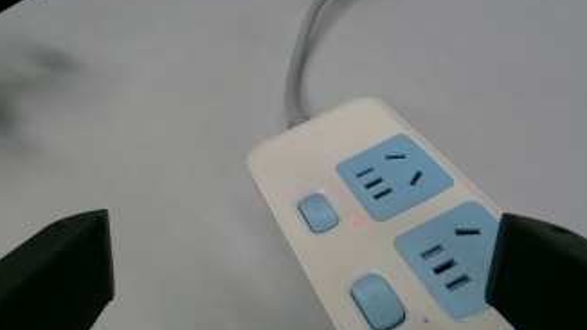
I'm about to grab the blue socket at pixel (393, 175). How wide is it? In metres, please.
0.033 metres

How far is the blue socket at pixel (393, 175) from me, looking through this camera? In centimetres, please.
15.2 centimetres

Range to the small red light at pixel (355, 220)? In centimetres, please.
14.4 centimetres

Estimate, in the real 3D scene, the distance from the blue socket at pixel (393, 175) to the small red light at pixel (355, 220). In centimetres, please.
2.5 centimetres

